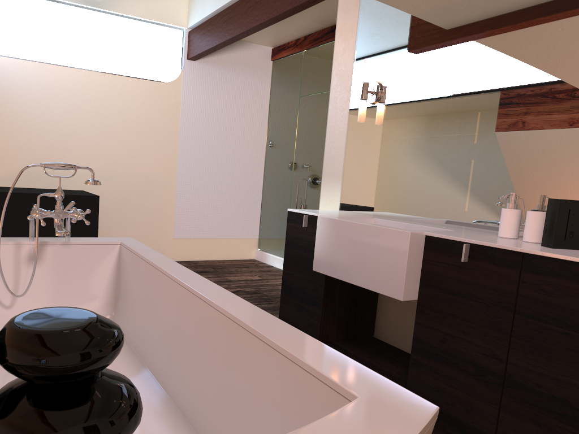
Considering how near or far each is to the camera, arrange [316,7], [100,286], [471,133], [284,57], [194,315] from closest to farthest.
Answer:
[194,315] → [471,133] → [100,286] → [316,7] → [284,57]

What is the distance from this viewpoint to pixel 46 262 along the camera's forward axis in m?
2.27

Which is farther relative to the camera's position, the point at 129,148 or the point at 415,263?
the point at 129,148

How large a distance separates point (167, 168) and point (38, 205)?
3.48 m

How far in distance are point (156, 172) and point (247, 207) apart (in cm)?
116

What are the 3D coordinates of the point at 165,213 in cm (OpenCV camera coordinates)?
(-136, -26, 550)

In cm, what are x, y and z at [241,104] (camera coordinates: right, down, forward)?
(-55, -153, 578)

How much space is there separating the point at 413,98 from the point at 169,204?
3.60 m

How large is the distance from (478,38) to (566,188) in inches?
31.2

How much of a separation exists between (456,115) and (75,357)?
2127 millimetres

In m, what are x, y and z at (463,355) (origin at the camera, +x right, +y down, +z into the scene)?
(0.61, 0.42, 1.77)

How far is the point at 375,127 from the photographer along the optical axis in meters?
2.71

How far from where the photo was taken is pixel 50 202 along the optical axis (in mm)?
3882

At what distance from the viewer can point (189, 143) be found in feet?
18.1

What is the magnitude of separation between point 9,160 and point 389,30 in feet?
12.3

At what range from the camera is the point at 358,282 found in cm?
213

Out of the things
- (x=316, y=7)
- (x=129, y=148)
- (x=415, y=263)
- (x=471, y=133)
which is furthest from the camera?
(x=129, y=148)

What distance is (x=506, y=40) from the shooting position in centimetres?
205

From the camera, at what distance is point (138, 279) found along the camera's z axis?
2.12m

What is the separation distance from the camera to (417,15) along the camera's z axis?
248 cm

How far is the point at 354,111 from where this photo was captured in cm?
287

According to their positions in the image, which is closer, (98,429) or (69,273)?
(98,429)

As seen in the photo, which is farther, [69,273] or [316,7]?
[316,7]
